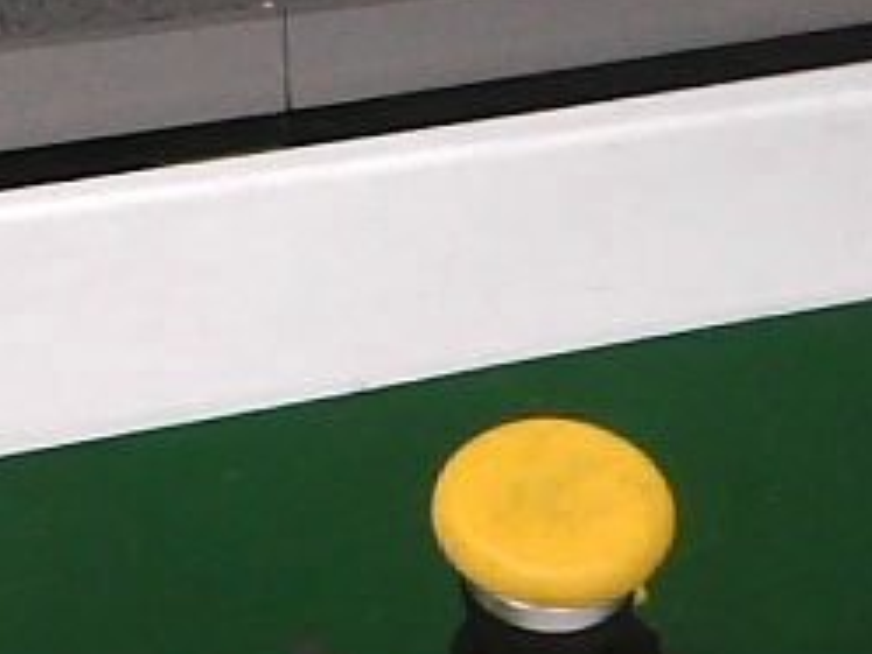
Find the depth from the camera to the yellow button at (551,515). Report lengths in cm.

Looks like 25.7 centimeters.

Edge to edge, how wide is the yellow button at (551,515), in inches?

Around 1.4 inches across.

